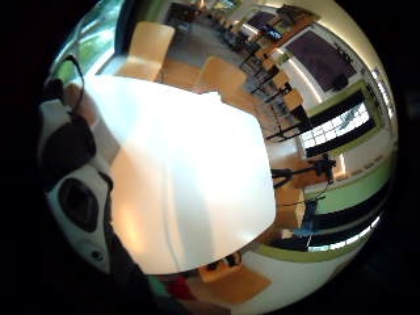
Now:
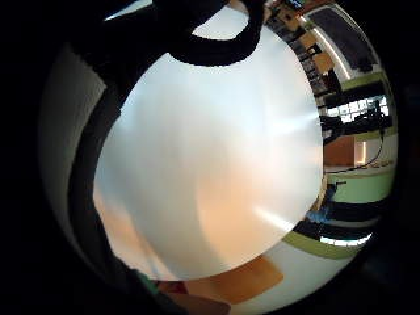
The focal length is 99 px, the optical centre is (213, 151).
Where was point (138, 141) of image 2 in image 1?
[182, 218]
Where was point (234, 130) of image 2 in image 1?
[211, 208]
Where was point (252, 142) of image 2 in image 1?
[218, 211]
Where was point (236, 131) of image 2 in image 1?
[212, 209]
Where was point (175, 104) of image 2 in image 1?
[192, 205]
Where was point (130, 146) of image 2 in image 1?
[179, 219]
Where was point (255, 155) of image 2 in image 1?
[219, 215]
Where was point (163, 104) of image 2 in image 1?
[188, 206]
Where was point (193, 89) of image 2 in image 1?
[197, 199]
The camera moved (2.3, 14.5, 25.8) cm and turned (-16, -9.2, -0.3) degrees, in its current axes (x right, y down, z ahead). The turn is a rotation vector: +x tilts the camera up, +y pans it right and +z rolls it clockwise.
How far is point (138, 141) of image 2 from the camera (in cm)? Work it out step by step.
In image 1: (182, 218)
Lens distortion: too large to triangulate
Depth ≈ 8.7 cm
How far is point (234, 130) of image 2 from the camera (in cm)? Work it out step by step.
In image 1: (211, 208)
Lens distortion: too large to triangulate
Depth ≈ 13.1 cm
